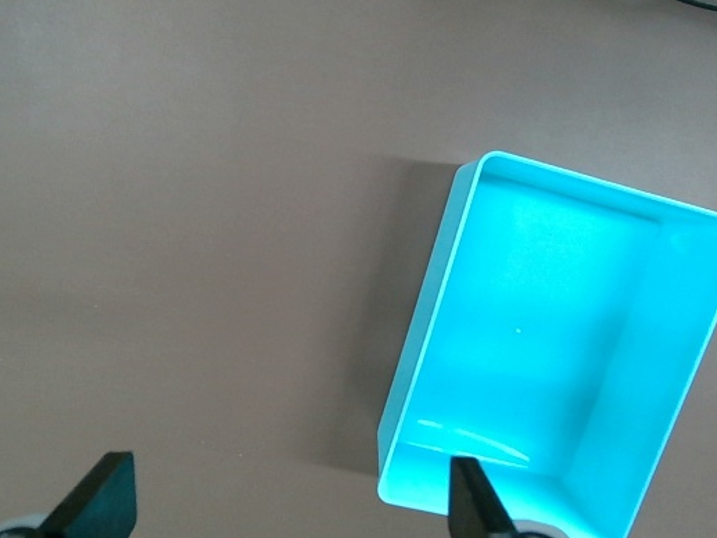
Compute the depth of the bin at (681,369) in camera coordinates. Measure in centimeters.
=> 49
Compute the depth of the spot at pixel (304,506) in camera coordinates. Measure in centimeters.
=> 59
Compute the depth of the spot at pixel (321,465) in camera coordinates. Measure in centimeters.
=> 58
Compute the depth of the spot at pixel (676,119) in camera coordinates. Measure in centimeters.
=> 54
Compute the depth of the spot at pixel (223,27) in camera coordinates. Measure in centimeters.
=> 49
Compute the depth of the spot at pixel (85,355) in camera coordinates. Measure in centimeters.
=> 54
